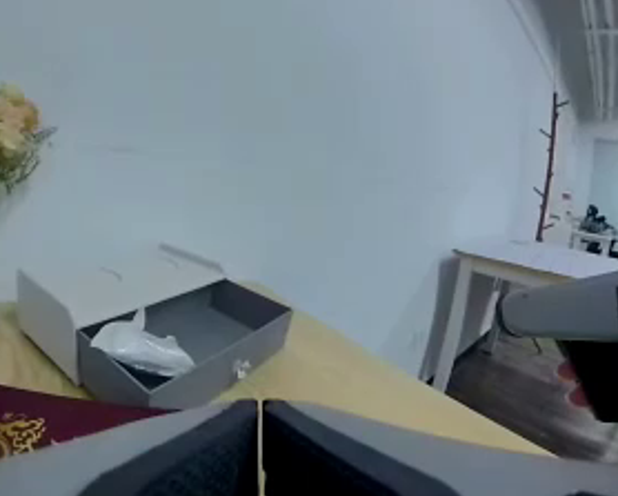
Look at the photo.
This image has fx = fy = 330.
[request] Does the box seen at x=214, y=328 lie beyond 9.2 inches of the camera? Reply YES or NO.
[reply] YES
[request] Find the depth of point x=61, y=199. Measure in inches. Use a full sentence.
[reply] In camera coordinates, point x=61, y=199 has a depth of 15.3 inches.
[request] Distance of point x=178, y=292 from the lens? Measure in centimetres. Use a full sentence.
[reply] From the lens, point x=178, y=292 is about 36.9 centimetres away.
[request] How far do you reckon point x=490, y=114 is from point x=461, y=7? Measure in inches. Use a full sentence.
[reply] Measured point to point, point x=490, y=114 and point x=461, y=7 are 19.1 inches apart.
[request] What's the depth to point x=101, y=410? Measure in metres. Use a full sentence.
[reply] In camera coordinates, point x=101, y=410 has a depth of 0.199 metres.
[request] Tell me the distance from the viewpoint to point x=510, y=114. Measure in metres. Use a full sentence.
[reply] From where the picture was taken, point x=510, y=114 is about 1.589 metres away.
